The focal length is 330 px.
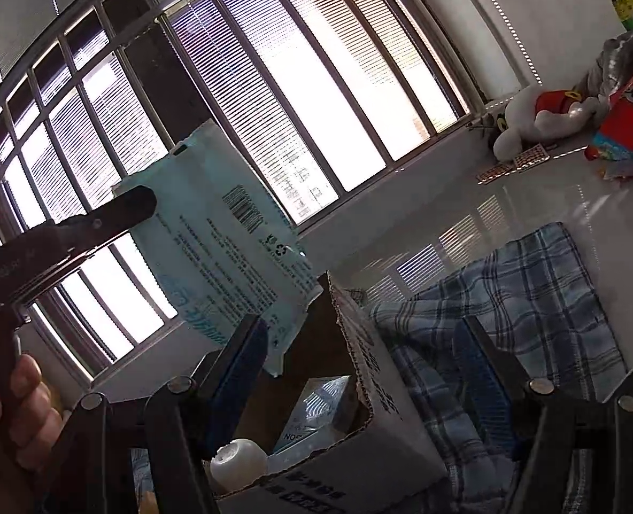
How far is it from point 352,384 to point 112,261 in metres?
0.613

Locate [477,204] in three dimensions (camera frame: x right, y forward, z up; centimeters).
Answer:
(25.6, 47.6, 8.2)

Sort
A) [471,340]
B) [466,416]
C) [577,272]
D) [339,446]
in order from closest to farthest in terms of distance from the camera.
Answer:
[471,340] < [339,446] < [466,416] < [577,272]

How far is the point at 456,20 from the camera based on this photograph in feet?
1.922

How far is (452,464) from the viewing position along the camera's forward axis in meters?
0.175

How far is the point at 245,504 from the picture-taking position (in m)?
0.154

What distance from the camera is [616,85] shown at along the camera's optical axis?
0.930 ft

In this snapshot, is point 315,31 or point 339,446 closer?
point 339,446

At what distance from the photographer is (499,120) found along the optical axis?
21.14 inches

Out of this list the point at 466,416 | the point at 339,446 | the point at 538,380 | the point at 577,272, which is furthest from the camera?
the point at 577,272

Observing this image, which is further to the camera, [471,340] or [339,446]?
[339,446]

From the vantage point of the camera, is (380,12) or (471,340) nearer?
(471,340)

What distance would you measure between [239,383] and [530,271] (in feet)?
0.978

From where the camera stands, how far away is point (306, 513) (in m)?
0.163

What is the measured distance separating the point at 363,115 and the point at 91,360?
0.899 meters

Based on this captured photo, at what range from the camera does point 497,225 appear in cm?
39.2

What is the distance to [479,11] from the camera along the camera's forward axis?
0.525 metres

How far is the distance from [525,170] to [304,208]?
1.393ft

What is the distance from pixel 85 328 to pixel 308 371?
0.652 m

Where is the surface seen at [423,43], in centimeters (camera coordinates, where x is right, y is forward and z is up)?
(22.8, 59.4, 48.0)

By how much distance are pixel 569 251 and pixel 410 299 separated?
0.640ft

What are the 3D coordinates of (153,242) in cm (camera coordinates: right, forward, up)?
(-8.7, 15.9, 0.6)

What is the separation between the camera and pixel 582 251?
245mm
